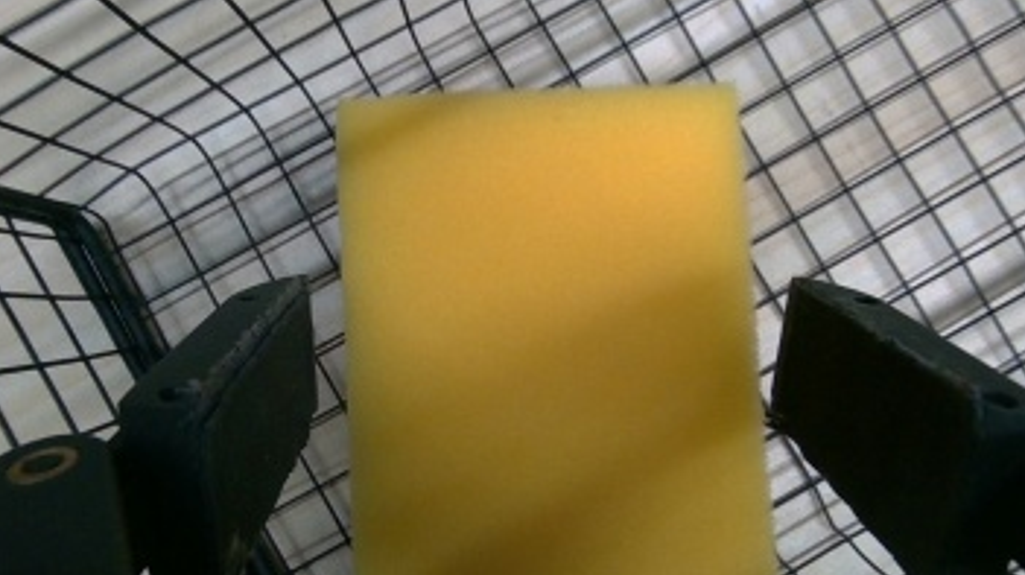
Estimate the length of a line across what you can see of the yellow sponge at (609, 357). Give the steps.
True size ≈ 5.9 cm
Endpoints: (352, 368), (752, 351)
Size in the image = √((752 - 352)² + (368 - 351)²) = 400 px
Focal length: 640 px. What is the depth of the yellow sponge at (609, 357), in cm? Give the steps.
Distance = focal length · true size / size in the image = 640 · 5.9 / 400 = 9.4 cm
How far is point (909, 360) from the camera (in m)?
0.07
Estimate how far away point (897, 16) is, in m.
0.14
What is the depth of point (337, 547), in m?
0.14
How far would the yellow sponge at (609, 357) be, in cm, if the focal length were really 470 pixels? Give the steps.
Distance = focal length · true size / size in the image = 470 · 5.9 / 400 = 6.9 cm
